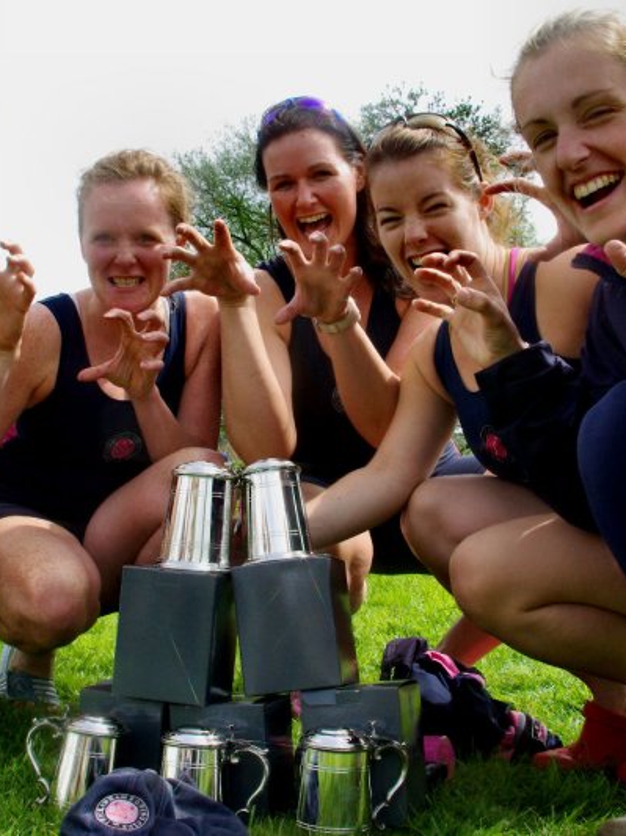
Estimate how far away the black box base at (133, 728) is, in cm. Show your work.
Endpoints: (78, 710), (169, 710)
Actual span ≈ 20.2 cm
Apparent span = 169 - 78 = 91 px
Focal length ≈ 1050 px
Depth = focal length × actual span / apparent span = 1050 × 20.2 / 91 = 233.1 cm
